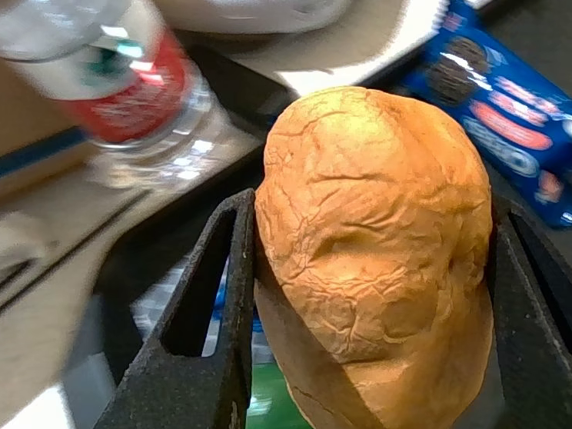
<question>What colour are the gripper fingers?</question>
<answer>The gripper fingers are black.</answer>
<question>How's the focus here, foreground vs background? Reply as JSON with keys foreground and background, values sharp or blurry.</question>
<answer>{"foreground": "sharp", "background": "blurry"}</answer>
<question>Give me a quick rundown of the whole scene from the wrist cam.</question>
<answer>A wrinkled, rounded orange-brown item sits between two black gripper fingers, close to the camera. Behind it are a blue packet at upper right, a clear container with a red and white label at upper left, and something green low in the frame. The background is a mix of dark and pale surfaces, mostly blurred.</answer>
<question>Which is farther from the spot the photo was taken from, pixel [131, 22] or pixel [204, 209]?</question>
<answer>Pixel [204, 209].</answer>
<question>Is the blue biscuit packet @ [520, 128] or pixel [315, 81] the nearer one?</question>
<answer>The blue biscuit packet @ [520, 128].</answer>
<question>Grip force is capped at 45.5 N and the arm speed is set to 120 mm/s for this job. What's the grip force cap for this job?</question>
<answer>The grip force cap is 45.5 N.</answer>
